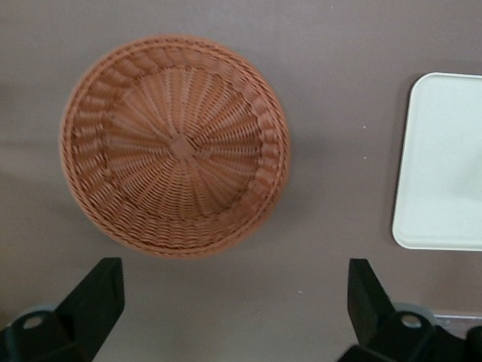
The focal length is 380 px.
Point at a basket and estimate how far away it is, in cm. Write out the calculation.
Pixel: (176, 132)
Edge pixels: (60, 146), (288, 146)
Size in the image = 288 - 60 = 228 px
Actual size: about 29.0 cm
Distance from the camera = focal length * actual size / size in the image = 380 * 29.0 / 228 = 48.3 cm
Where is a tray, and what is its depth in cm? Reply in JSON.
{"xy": [452, 193], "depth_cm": 57.6}
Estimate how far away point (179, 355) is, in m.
0.614
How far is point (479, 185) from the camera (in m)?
0.576
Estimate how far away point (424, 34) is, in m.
0.530
